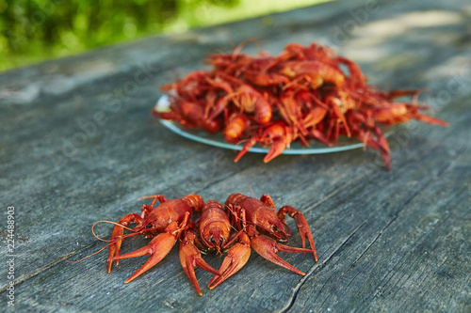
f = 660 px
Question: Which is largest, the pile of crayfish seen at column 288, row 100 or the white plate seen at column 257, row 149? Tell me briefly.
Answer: The pile of crayfish, by longest dimension.

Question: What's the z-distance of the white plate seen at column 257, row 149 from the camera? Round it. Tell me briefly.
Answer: Looks like 70cm.

